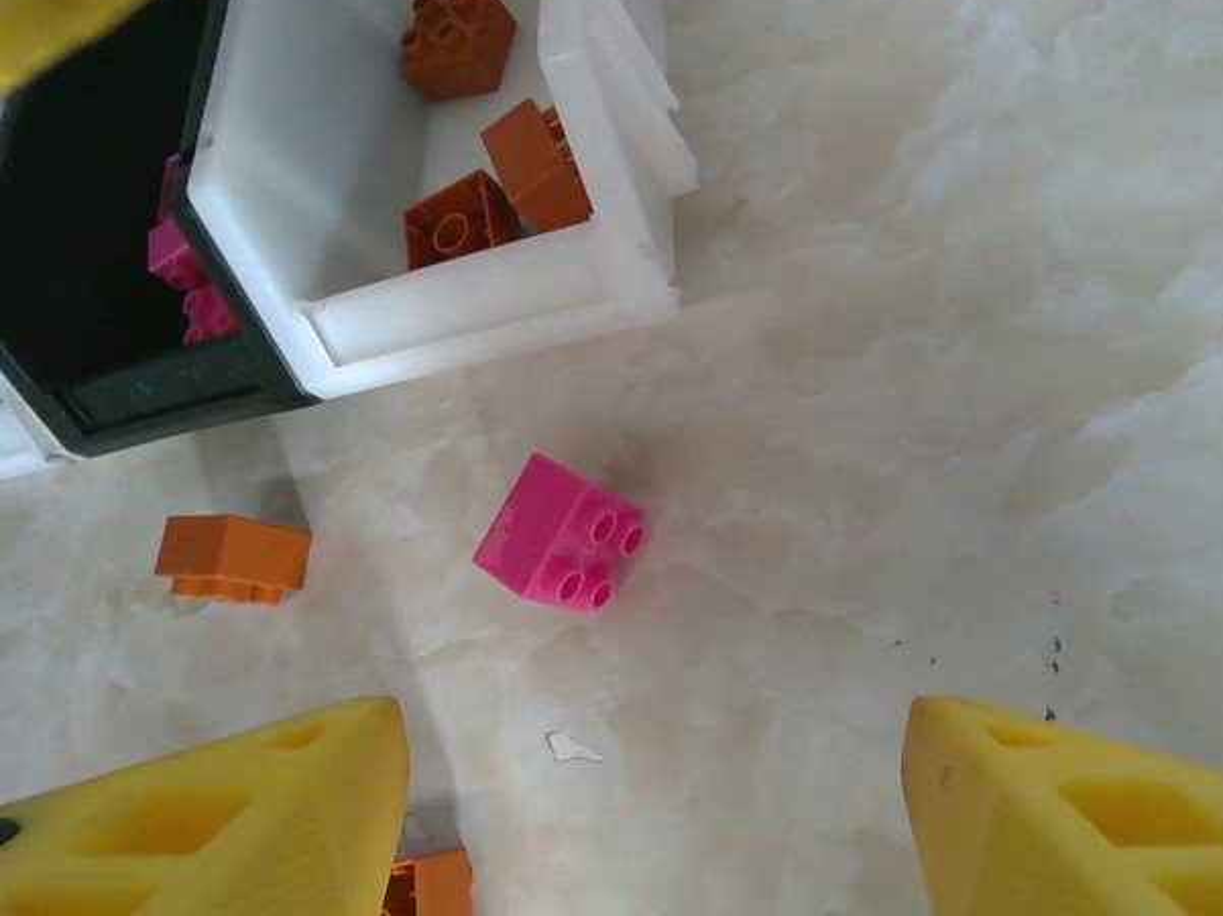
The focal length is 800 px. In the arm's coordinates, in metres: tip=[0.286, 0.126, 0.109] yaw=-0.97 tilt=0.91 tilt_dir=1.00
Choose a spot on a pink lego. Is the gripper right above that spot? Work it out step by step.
Pink lego: pixel (558, 544)
Going straight down, the gripper lands at: (856, 738)
Gap right in the picture ≈ -0.059 m
Gap up in the picture ≈ 0.044 m
Picture right, in the arm's axes = (cos(yaw), sin(yaw)) = (cos(-0.97), sin(-0.97)) = (0.565, -0.825)
Picture up, in the arm's axes = (-sin(yaw), cos(yaw)) = (0.825, 0.565)
Move = gap right · picture right + gap up · picture up = -0.059 · (0.565, -0.825) + 0.044 · (0.825, 0.565) = (0.003, 0.074) m
Goal = tip + move = (0.286, 0.126) + (0.003, 0.074) = (0.289, 0.200) m
Distance to move = √(0.003² + 0.074²) = 0.074 m
Lined up (within 0.02 m)? 0.074 ≥ 0.02, so no
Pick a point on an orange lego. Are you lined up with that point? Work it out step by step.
Orange lego: pixel (224, 558)
Going straight down, the gripper lands at: (856, 738)
Gap right in the picture ≈ -0.177 m
Gap up in the picture ≈ 0.052 m
Picture right, in the arm's axes = (cos(yaw), sin(yaw)) = (cos(-0.97), sin(-0.97)) = (0.565, -0.825)
Picture up, in the arm's axes = (-sin(yaw), cos(yaw)) = (0.825, 0.565)
Move = gap right · picture right + gap up · picture up = -0.177 · (0.565, -0.825) + 0.052 · (0.825, 0.565) = (-0.057, 0.175) m
Goal = tip + move = (0.286, 0.126) + (-0.057, 0.175) = (0.229, 0.301) m
Distance to move = √((-0.057)² + 0.175²) = 0.184 m
Lined up (within 0.02 m)? 0.184 ≥ 0.02, so no
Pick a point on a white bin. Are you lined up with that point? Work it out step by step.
White bin: pixel (318, 143)
Going straight down, the gripper lands at: (856, 738)
Gap right in the picture ≈ -0.137 m
Gap up in the picture ≈ 0.175 m
Picture right, in the arm's axes = (cos(yaw), sin(yaw)) = (cos(-0.97), sin(-0.97)) = (0.565, -0.825)
Picture up, in the arm's axes = (-sin(yaw), cos(yaw)) = (0.825, 0.565)
Move = gap right · picture right + gap up · picture up = -0.137 · (0.565, -0.825) + 0.175 · (0.825, 0.565) = (0.067, 0.212) m
Goal = tip + move = (0.286, 0.126) + (0.067, 0.212) = (0.353, 0.338) m
Distance to move = √(0.067² + 0.212²) = 0.222 m
Lined up (within 0.02 m)? 0.222 ≥ 0.02, so no
